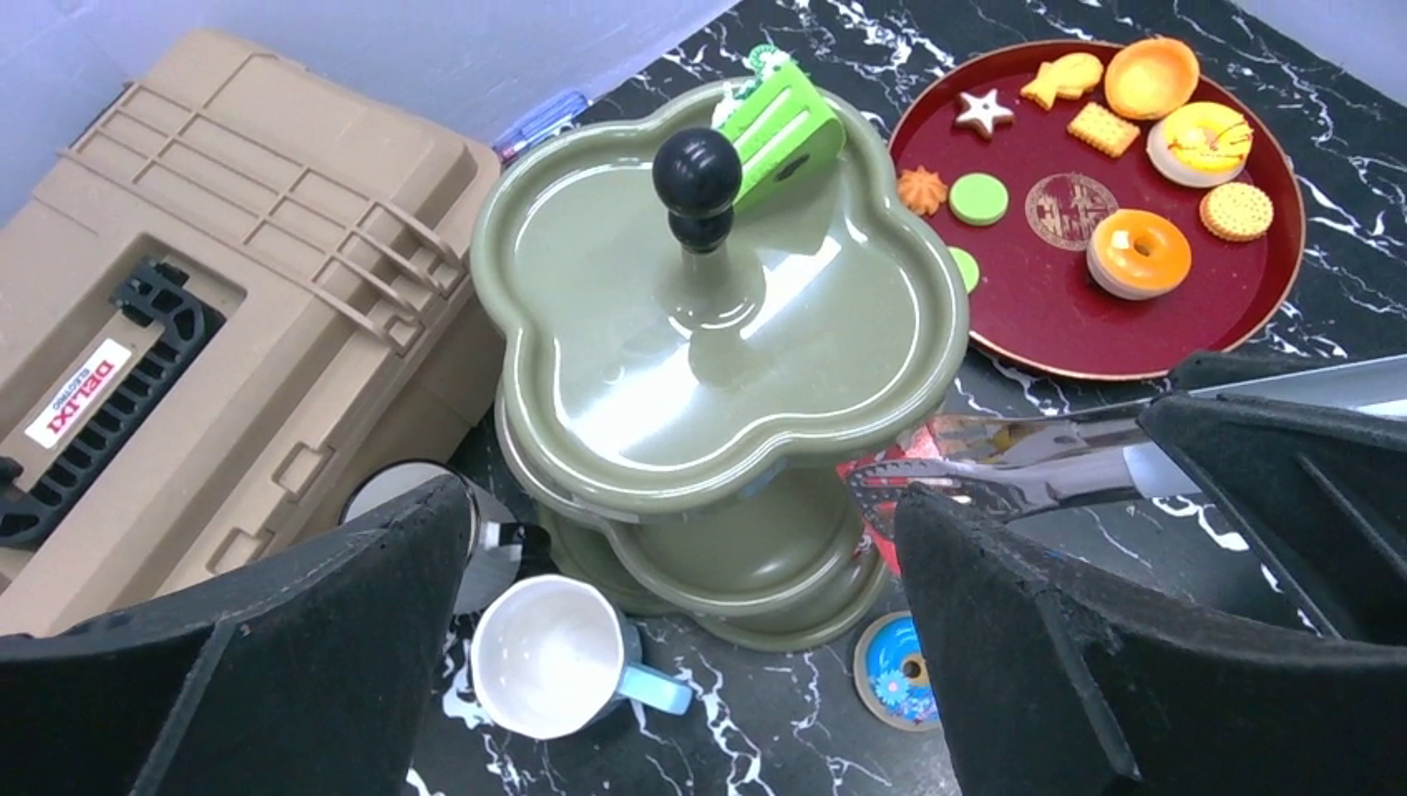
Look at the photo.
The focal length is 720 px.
Which edge should a side-to-side scan start from, left or right, if the white mug at (555, 650) is meant to come after the orange donut at (1140, 252)? Answer: right
If this photo were printed on clear film and viewed from the back, would the white mug at (555, 650) be on the right or left of the orange donut at (1140, 252)? Answer: right
